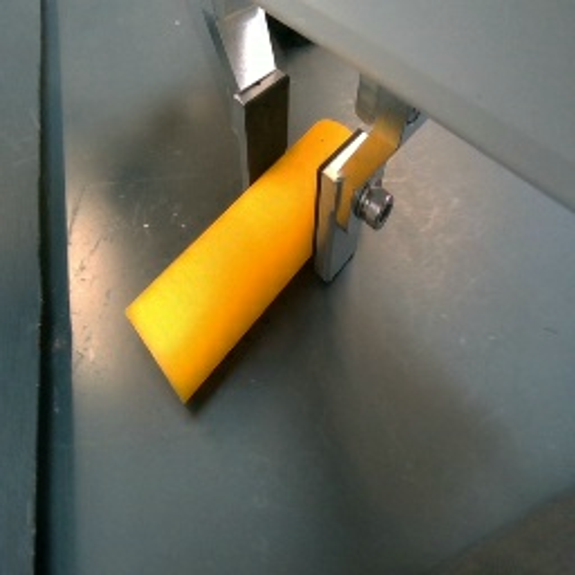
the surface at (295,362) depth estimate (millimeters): 128
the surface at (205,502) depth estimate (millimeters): 110
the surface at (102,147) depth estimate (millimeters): 186
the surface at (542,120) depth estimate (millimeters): 49
